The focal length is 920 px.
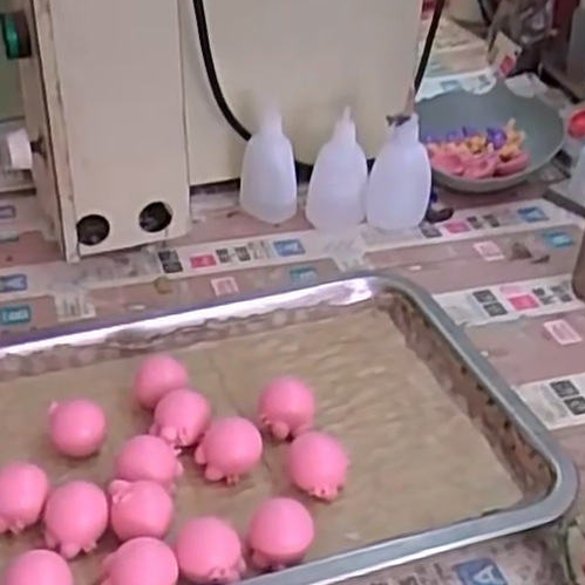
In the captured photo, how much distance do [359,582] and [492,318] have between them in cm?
22.6

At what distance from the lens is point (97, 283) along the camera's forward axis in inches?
23.72

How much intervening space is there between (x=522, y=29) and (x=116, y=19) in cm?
46.8

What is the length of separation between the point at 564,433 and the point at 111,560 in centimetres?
25.0

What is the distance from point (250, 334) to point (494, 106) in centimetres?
34.6

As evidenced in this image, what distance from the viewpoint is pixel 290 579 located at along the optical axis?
0.391 metres

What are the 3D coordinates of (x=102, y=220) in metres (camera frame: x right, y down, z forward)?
(-0.122, -0.046, 0.586)

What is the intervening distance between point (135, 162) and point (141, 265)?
0.082 meters

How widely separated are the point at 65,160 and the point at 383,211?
0.745 ft

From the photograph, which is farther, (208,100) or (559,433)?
(208,100)

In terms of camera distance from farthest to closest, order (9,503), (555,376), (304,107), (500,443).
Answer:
(304,107), (555,376), (500,443), (9,503)

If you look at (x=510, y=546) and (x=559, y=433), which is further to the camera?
(x=559, y=433)

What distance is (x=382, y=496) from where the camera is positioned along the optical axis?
0.462 metres

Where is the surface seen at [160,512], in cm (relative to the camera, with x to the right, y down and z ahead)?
(-6.1, 10.1, 41.9)

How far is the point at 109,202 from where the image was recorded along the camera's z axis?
577 millimetres

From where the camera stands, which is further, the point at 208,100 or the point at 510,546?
the point at 208,100

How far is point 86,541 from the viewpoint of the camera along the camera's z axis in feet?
1.357

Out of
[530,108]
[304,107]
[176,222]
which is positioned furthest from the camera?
[530,108]

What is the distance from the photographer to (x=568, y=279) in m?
0.620

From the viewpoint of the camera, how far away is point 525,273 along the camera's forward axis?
0.623 meters

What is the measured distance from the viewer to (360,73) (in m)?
0.671

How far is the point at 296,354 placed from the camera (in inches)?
21.32

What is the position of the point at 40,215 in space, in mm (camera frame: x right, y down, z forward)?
(-185, -57, 665)
